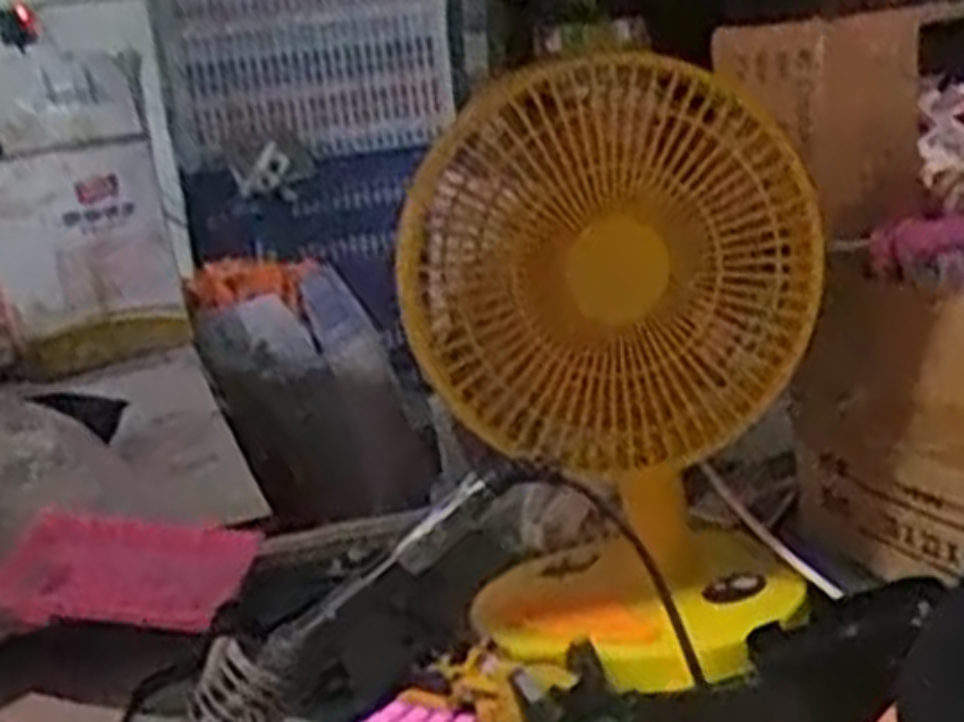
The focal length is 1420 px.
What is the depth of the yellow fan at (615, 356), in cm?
76.8
